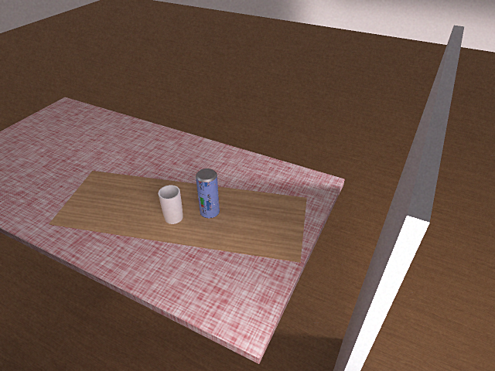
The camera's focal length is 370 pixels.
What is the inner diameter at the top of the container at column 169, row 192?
4.8 cm

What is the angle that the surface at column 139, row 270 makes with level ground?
0 degrees

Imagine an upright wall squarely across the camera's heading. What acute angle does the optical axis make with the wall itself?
49 degrees

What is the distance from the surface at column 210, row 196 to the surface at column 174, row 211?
10.1 cm

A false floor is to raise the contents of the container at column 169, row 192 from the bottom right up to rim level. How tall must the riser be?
8.3 cm

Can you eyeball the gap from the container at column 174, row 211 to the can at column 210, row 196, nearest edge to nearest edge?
4.3 cm

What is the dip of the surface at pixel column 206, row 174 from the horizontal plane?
0 degrees

